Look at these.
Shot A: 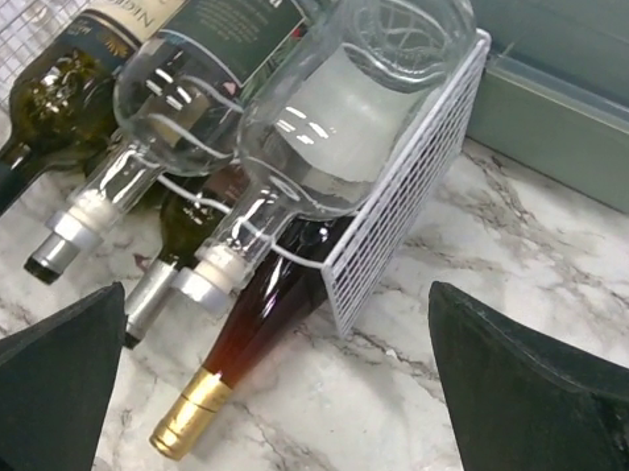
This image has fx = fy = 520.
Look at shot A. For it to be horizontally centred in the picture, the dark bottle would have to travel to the right.
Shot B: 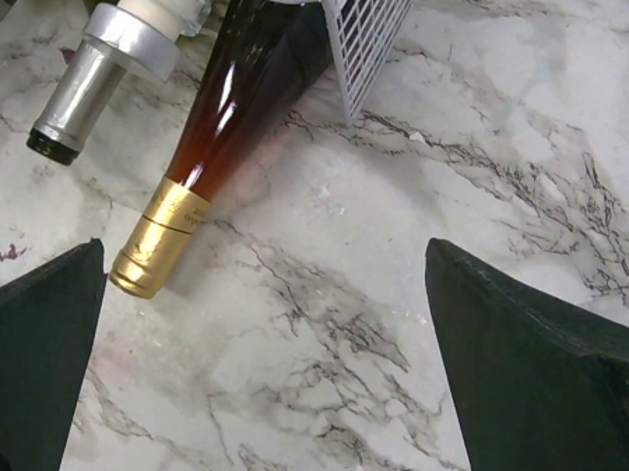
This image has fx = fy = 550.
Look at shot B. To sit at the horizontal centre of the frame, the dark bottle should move right.
